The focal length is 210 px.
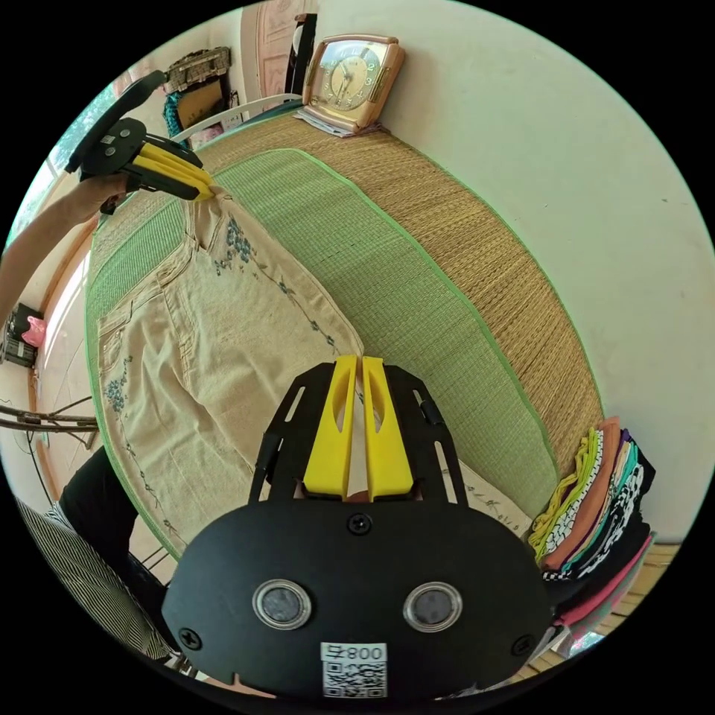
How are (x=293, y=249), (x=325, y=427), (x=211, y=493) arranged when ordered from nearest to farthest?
(x=325, y=427), (x=211, y=493), (x=293, y=249)

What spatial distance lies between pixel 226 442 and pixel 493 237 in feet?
1.615

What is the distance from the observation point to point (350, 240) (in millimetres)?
250

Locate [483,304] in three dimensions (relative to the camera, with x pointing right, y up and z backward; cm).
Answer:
(17.3, 8.4, -25.4)

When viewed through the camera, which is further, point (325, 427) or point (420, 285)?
point (420, 285)

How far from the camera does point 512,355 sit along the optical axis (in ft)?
0.829

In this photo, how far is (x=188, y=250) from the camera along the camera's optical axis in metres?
0.218

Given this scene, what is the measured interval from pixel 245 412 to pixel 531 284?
18.27 inches

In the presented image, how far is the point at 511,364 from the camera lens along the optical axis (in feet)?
0.821

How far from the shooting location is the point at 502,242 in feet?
0.920

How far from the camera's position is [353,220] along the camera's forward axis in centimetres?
25.7

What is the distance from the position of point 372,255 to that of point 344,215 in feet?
0.275

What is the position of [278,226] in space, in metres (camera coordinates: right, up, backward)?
(-0.113, 0.195, -0.245)

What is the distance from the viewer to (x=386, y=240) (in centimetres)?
25.5

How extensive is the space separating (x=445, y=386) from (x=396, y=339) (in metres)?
0.080

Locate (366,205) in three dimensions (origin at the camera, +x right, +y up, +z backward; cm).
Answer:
(1.1, 23.9, -26.3)

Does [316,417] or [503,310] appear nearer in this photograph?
[316,417]

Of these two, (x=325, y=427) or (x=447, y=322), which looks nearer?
(x=325, y=427)

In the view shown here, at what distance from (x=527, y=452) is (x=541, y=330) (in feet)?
0.638

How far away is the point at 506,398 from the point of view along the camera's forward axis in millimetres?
242

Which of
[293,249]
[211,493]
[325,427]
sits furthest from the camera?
[293,249]

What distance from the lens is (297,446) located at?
69 mm

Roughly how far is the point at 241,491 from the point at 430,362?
0.260 m
